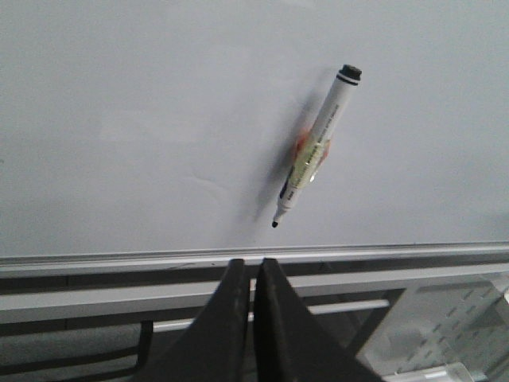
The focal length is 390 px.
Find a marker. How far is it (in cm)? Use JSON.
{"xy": [308, 159], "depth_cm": 27.2}
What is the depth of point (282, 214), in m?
0.300
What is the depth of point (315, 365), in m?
0.065
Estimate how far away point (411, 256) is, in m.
0.429
